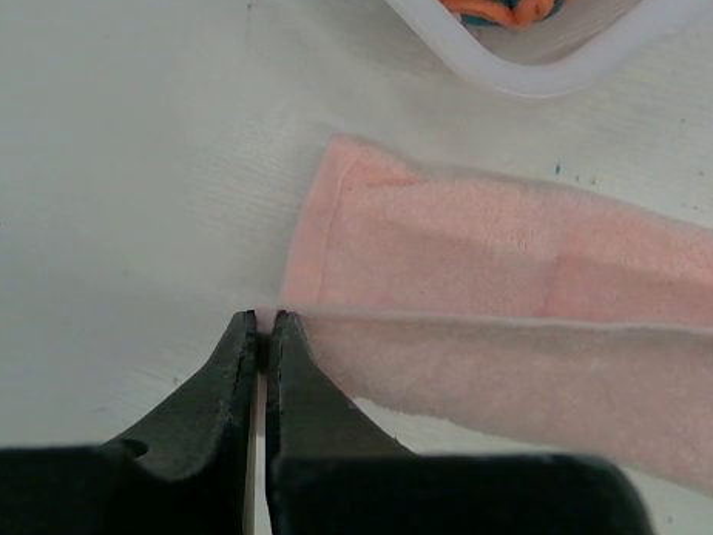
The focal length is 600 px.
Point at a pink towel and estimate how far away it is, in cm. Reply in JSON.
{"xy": [687, 406], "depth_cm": 25.9}
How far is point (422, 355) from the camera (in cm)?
28.5
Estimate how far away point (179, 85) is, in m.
0.327
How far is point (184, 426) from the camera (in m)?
0.081
